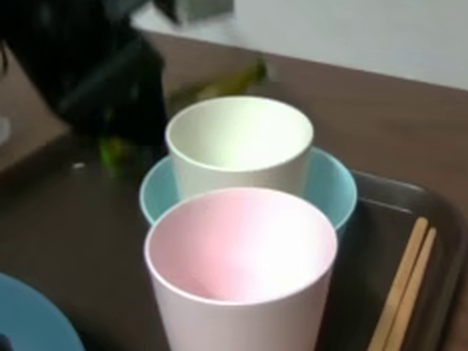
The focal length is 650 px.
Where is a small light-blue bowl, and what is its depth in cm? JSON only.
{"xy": [329, 180], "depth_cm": 38.0}
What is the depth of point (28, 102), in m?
0.546
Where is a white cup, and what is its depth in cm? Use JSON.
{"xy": [241, 244], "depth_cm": 29.3}
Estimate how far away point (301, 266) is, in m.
0.281
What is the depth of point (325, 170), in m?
0.384
